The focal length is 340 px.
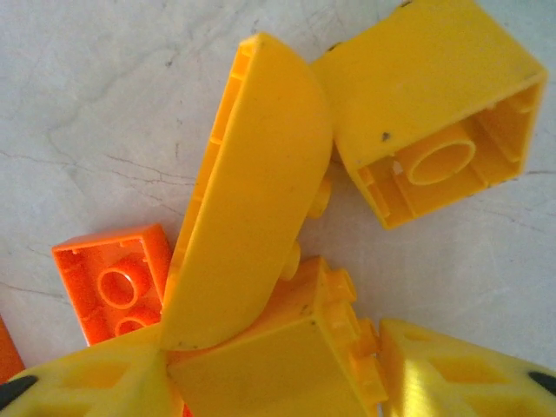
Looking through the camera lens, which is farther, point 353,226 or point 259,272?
point 353,226

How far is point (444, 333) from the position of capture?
9.5 cm

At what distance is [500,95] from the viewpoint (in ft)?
0.165

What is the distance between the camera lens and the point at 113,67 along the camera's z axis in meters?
0.093

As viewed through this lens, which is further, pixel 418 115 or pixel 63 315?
pixel 63 315

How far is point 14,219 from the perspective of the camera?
0.377 ft

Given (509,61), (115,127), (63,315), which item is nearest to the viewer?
(509,61)

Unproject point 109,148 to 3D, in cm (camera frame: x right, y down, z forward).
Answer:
(-4.9, -1.8, 10.0)

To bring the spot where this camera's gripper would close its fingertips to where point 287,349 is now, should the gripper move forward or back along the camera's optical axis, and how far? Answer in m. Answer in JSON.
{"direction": "back", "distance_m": 0.023}

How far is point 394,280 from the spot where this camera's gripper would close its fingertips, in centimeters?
3.5

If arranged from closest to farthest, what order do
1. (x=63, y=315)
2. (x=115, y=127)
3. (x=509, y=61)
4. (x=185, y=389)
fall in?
(x=509, y=61) < (x=185, y=389) < (x=115, y=127) < (x=63, y=315)

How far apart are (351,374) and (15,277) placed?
0.121 m

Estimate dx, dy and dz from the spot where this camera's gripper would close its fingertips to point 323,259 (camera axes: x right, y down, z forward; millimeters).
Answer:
(12, -21, 2)

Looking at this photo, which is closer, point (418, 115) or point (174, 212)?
point (418, 115)

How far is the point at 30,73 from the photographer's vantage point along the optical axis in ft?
0.325

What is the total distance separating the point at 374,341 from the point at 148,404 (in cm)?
5.5

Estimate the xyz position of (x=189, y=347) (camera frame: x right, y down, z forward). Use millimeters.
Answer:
(-18, 30, 72)

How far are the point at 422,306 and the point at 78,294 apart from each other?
100 mm

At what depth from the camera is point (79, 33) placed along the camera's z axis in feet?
0.304

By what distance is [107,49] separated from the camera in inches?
3.64

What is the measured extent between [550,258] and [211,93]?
3.76 inches

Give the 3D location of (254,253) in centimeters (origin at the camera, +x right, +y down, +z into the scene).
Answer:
(-0.4, 0.8, 6.6)

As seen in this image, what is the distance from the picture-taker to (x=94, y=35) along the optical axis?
92 mm

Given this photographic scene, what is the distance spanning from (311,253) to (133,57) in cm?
7.2

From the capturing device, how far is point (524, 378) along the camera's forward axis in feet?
0.199

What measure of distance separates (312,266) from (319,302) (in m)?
0.018

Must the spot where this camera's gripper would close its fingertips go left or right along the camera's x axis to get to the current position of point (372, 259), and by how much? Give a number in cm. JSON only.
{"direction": "right", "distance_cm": 2.5}
